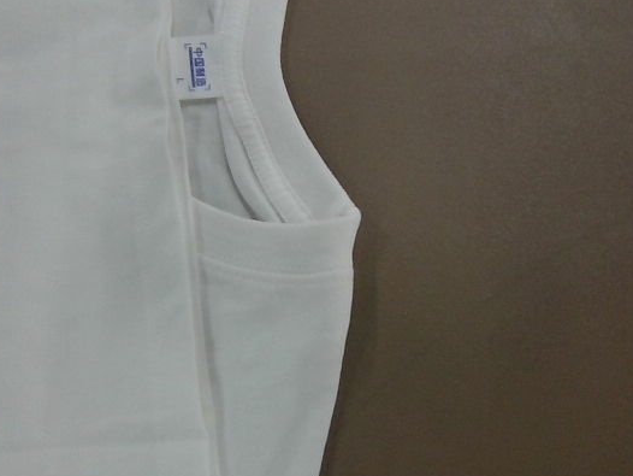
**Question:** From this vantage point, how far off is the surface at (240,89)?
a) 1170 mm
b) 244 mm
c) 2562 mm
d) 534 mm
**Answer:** b

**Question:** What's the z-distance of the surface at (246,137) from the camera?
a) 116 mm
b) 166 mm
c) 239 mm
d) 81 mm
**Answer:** c

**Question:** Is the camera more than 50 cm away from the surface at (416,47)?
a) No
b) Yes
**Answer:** a

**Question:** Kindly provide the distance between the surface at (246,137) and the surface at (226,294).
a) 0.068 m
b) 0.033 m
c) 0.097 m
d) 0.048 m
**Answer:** a

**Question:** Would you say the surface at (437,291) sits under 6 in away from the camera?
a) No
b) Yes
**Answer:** a

